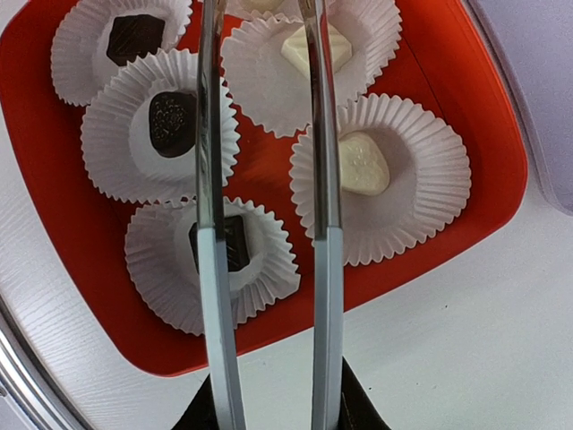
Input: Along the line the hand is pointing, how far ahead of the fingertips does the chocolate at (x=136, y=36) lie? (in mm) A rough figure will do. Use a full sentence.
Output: The gripper's remaining advance to be level with the chocolate at (x=136, y=36) is 94 mm.
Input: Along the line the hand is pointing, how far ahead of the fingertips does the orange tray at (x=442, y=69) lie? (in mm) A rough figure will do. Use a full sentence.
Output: The gripper's remaining advance to be level with the orange tray is 70 mm.
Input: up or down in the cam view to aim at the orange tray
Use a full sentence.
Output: In the camera picture, the jaws need to travel toward the orange tray by going up.
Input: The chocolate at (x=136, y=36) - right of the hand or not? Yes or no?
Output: No
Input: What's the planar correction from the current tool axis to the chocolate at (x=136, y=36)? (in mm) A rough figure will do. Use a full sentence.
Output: Aligning the claw with the chocolate at (x=136, y=36) in the gripper's frame takes 71 mm left and 113 mm up.
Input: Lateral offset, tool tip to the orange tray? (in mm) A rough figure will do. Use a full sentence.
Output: The lateral shift required before the jaws line up with the orange tray is 75 mm right.
